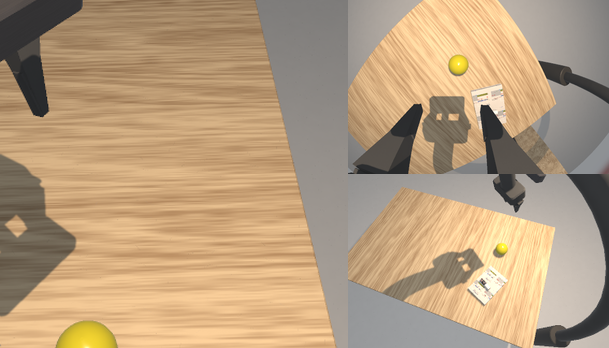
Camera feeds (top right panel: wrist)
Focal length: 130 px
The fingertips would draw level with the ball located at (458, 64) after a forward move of eleven inches.
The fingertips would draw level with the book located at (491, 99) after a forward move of eleven inches.
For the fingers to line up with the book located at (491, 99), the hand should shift five inches to the right.
